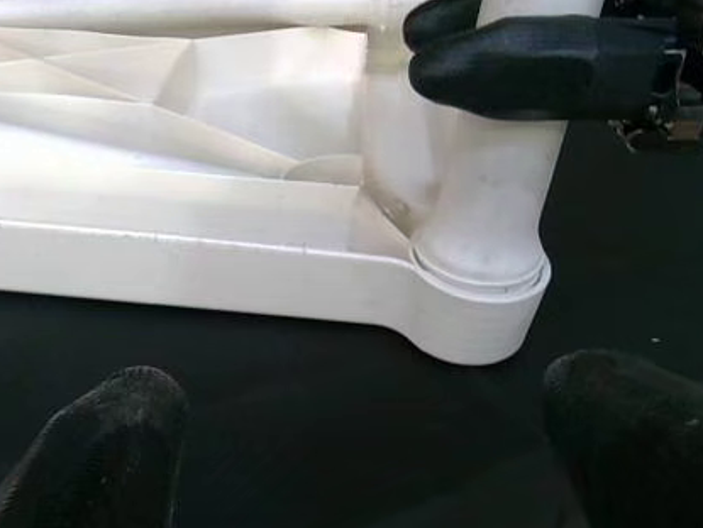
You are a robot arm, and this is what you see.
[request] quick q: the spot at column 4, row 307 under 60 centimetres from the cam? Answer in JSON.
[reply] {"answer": true}
